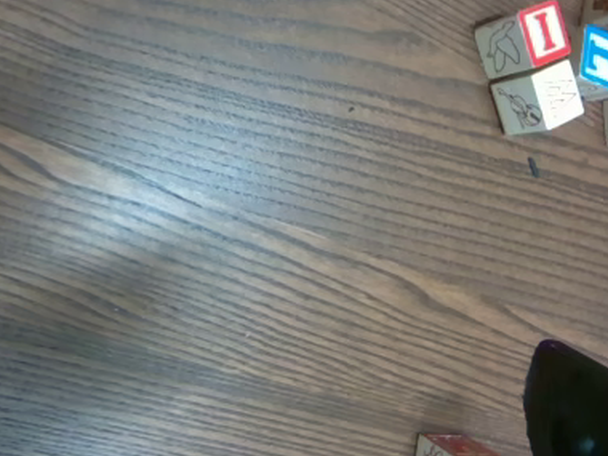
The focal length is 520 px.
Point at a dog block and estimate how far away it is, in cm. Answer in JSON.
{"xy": [520, 40], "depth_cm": 26.6}
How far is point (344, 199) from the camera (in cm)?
25.9
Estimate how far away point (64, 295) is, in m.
0.213
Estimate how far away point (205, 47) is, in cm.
23.6
